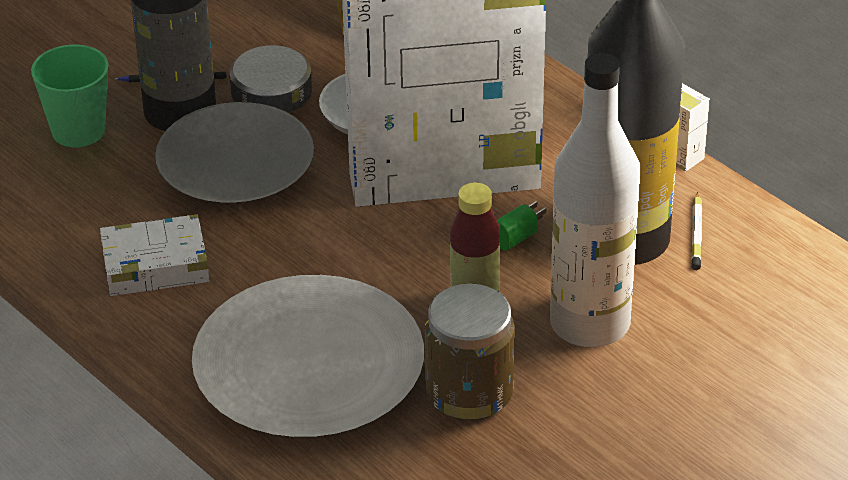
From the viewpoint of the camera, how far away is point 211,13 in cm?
261.2

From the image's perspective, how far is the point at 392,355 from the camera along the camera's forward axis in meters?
2.19

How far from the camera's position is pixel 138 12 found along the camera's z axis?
2.37 meters

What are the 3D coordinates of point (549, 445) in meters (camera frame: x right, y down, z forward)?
(0.112, 0.183, 2.118)

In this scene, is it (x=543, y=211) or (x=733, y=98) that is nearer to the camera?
(x=543, y=211)

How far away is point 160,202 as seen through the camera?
2.37m

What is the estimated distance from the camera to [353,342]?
2.21 metres

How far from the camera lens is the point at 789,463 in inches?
82.63

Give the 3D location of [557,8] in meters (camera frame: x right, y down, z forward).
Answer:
(0.210, -0.364, 3.748)

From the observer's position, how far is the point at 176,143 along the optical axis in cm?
241.7

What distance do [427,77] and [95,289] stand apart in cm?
37.7

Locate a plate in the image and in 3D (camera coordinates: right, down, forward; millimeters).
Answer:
(308, 355), at (-107, 107, 2202)

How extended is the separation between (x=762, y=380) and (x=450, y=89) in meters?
0.41

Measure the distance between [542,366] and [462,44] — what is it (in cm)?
31.5

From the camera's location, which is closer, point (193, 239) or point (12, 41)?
point (193, 239)

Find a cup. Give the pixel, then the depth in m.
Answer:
(73, 93), 2.381 m

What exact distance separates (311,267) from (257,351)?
0.421 feet

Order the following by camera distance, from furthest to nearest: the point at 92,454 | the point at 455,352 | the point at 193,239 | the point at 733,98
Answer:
the point at 733,98
the point at 92,454
the point at 193,239
the point at 455,352

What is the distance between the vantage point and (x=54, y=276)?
2294 mm
